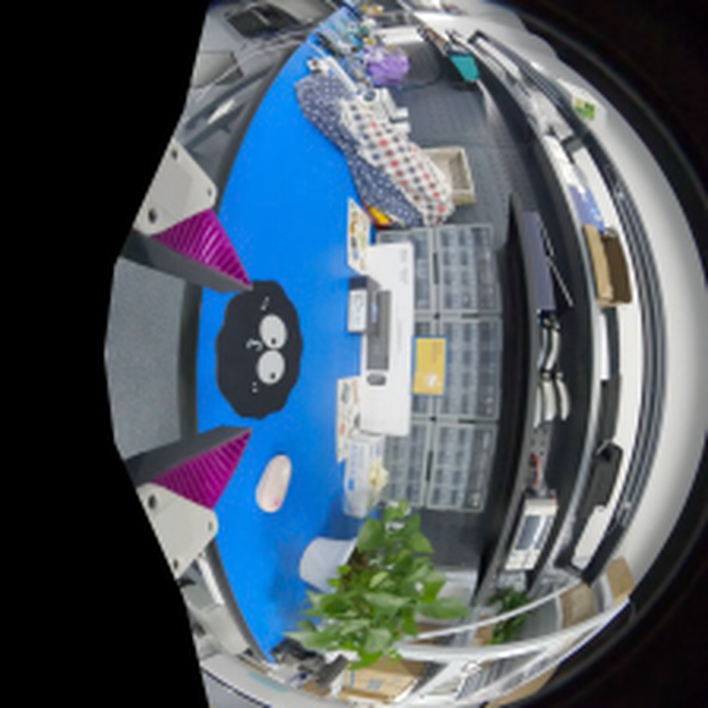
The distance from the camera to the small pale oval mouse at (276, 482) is 39.6 cm.
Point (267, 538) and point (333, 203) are 73.7 cm apart.
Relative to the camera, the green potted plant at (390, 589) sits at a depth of 38.0 cm.
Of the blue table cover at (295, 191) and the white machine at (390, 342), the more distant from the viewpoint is the white machine.
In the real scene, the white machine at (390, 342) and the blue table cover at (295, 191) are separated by 45.2 cm, point to point.
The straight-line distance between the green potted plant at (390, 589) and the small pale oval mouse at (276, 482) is 31.5 cm.
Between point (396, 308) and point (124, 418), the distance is 107.1 cm.
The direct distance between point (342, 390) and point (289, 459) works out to 24.0 cm.
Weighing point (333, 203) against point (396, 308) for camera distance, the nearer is point (333, 203).
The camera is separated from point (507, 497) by 60.7 cm.
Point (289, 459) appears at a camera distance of 47.4 cm.
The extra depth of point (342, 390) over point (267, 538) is 27.4 cm.
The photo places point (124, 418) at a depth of 75.7 cm.
